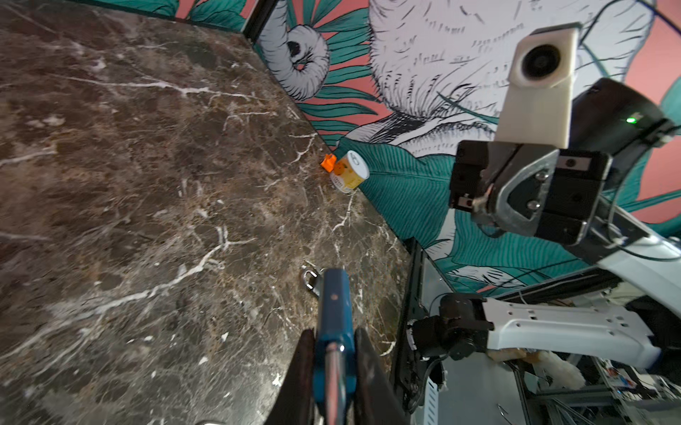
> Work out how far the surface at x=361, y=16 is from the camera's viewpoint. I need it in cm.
Around 56.5 cm
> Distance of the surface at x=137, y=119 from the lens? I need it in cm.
Around 31.3 cm
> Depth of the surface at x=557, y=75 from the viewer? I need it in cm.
Around 16.7 cm
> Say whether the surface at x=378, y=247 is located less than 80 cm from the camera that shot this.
Yes
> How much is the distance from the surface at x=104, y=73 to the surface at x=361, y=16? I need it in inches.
Around 20.3 in
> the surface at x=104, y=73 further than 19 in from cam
No
